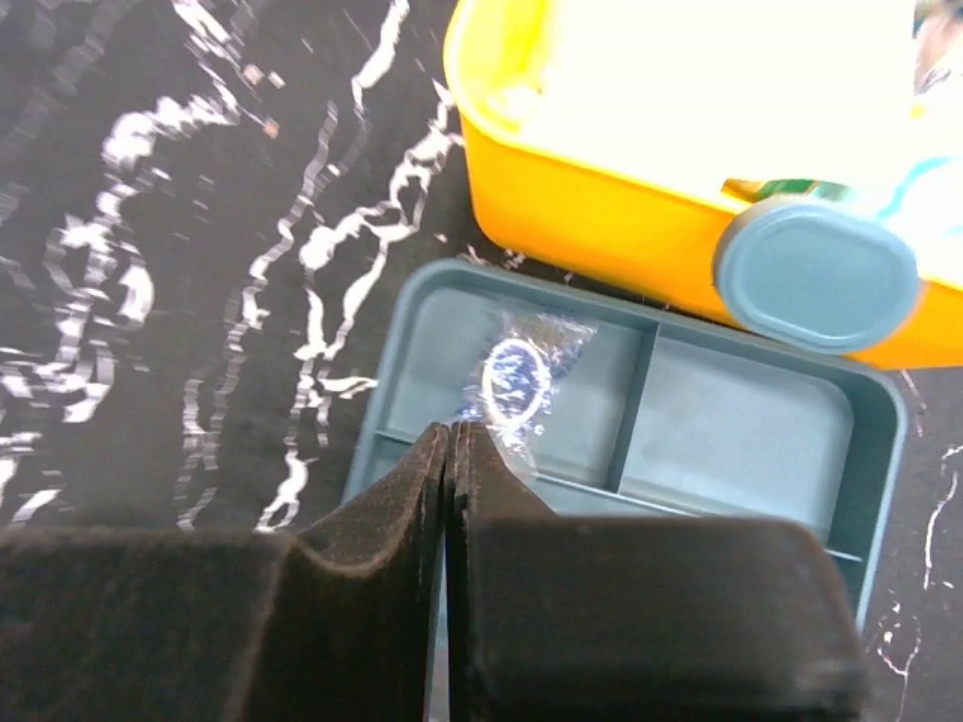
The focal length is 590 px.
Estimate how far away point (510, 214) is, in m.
0.214
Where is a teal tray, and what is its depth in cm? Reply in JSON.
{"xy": [686, 417], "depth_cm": 26.8}
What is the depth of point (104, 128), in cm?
28.2
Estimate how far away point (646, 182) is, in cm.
15.1
